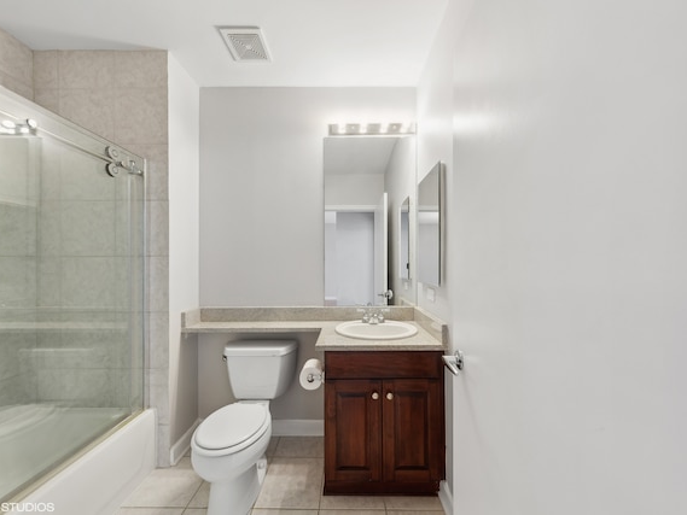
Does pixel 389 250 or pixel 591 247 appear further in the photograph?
pixel 389 250

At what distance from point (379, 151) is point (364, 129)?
0.62 ft

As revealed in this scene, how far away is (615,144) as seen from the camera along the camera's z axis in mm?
459

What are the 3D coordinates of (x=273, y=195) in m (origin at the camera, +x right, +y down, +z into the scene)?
(-0.50, -0.44, 2.63)

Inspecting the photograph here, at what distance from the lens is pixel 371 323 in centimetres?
239

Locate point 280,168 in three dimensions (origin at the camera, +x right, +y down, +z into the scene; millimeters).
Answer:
(-453, -643, 2627)

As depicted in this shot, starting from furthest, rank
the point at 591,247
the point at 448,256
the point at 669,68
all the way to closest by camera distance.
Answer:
the point at 448,256 > the point at 591,247 > the point at 669,68

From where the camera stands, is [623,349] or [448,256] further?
[448,256]

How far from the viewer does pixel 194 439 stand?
1.69 meters

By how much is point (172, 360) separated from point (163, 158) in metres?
1.22

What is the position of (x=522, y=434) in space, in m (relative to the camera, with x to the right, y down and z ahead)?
(0.33, 0.33, 0.68)

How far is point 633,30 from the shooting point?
17.0 inches

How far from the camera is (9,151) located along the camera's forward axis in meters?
1.48

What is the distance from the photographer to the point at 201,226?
2.61 meters

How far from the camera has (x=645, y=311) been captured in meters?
0.42

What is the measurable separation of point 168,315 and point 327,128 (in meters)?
1.64

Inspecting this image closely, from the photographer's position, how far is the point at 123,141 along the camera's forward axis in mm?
2203

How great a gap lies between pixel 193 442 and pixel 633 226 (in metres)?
1.85

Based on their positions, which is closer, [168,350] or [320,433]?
[168,350]

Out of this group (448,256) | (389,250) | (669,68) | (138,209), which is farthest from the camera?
(389,250)

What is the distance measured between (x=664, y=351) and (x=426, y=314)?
1838 millimetres

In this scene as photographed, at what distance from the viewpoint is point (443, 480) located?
187 cm

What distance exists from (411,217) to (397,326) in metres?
0.73
